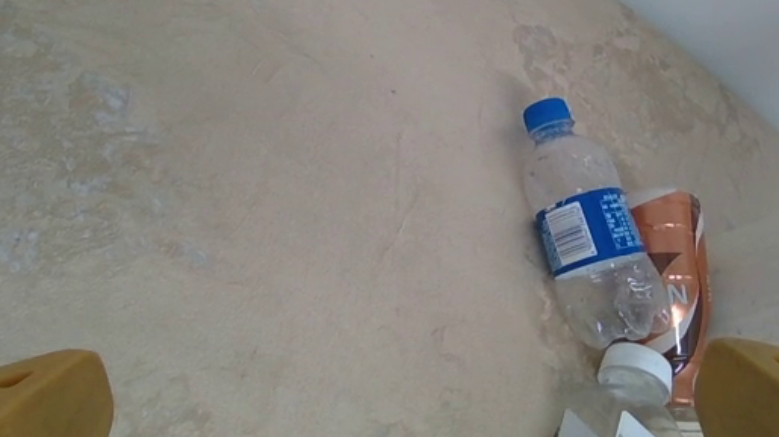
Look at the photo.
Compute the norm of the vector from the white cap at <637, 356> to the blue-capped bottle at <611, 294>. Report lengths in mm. 45 mm.
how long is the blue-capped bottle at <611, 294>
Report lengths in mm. 156 mm.
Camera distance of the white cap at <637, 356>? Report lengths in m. 0.348 m.
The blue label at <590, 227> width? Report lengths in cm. 5.5 cm.
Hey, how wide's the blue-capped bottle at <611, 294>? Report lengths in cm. 5.4 cm.
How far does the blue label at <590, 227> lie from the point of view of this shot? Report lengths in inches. 13.6 in.
